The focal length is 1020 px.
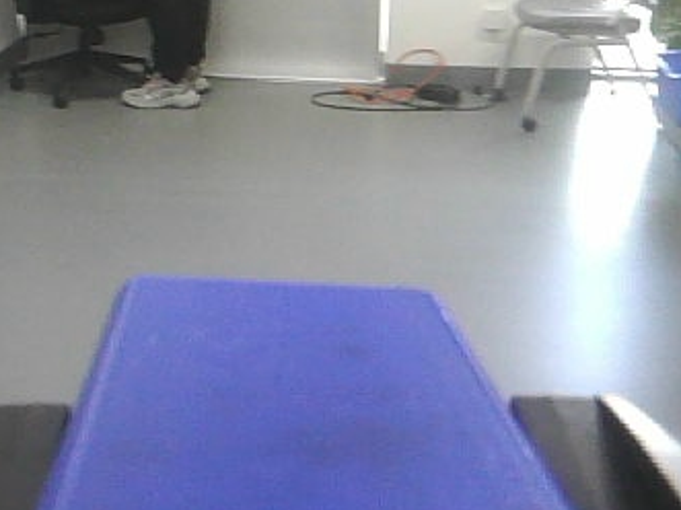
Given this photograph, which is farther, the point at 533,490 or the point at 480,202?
the point at 480,202

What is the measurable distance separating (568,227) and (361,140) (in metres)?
0.958

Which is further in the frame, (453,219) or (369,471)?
(453,219)

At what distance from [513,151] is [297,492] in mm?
3495

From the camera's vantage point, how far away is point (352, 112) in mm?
3913

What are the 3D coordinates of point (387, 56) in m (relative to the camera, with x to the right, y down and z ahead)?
(0.197, -0.827, 4.186)

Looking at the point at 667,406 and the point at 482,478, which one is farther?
the point at 667,406

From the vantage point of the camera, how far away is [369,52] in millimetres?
4235

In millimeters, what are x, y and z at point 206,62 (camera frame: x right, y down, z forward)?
(-572, -826, 4287)

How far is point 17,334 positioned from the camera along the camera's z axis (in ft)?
7.364

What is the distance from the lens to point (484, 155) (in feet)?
11.405

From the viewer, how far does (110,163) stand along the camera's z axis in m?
3.304

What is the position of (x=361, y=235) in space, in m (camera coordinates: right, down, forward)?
(0.057, -0.054, 2.799)

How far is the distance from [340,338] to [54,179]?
318.3 cm

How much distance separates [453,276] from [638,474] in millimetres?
2481

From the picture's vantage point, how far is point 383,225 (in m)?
2.864

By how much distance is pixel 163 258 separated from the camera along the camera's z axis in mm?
2627

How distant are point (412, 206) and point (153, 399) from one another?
114.98 inches

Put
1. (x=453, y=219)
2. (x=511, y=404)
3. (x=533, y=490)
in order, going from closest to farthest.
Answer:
(x=533, y=490) → (x=511, y=404) → (x=453, y=219)

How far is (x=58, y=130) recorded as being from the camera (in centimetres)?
361.5

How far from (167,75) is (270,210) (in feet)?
4.054

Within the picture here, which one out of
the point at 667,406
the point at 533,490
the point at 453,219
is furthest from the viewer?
the point at 453,219

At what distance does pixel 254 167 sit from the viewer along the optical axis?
3294 millimetres
